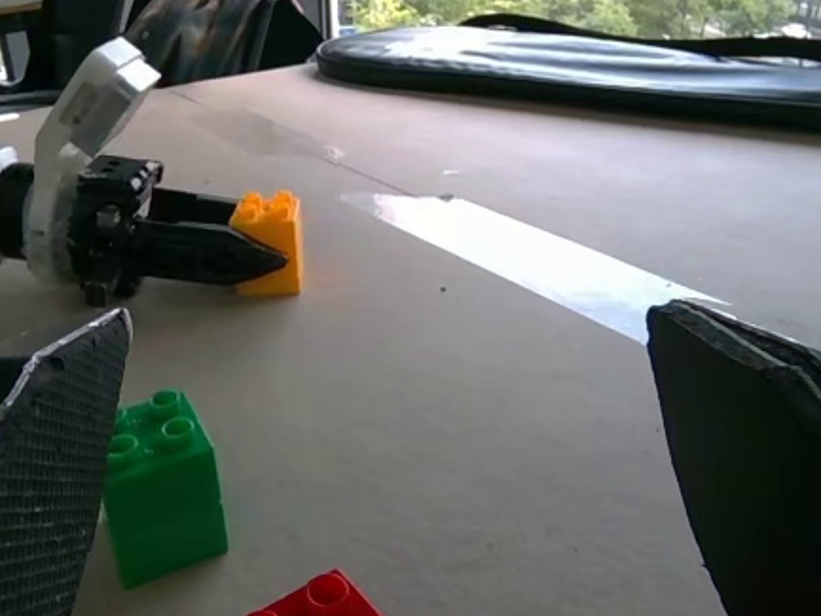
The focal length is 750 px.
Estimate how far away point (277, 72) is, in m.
0.846
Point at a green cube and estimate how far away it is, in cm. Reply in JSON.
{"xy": [162, 482], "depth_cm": 20.2}
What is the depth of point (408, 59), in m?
0.744
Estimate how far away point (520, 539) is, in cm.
21.2
